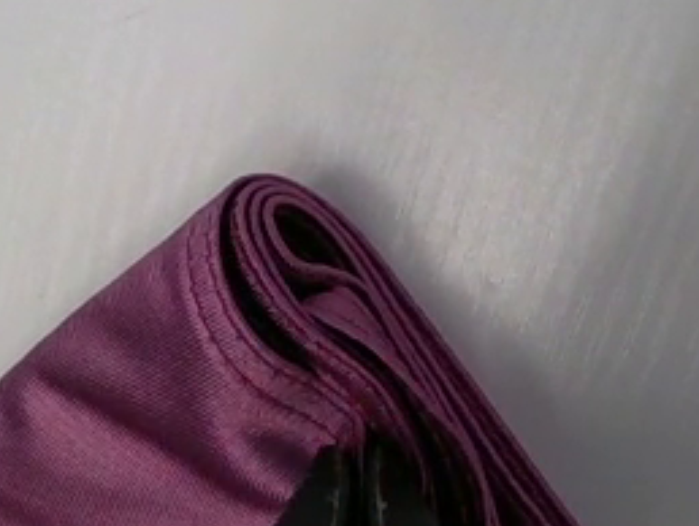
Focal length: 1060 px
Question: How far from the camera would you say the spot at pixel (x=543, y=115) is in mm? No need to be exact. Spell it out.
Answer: one hundred thirty-six millimetres

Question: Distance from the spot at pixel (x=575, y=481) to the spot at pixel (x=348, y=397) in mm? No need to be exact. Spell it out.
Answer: thirty-two millimetres

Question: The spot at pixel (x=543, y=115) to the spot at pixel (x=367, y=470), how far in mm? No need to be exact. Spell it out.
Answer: fifty millimetres

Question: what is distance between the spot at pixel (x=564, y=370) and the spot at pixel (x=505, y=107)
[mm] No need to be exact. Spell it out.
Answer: thirty-five millimetres

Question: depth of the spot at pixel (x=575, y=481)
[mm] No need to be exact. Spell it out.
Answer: one hundred thirty-eight millimetres

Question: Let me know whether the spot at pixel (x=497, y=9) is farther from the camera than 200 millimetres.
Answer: nope

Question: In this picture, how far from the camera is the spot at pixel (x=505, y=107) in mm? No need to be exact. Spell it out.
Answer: one hundred thirty-eight millimetres

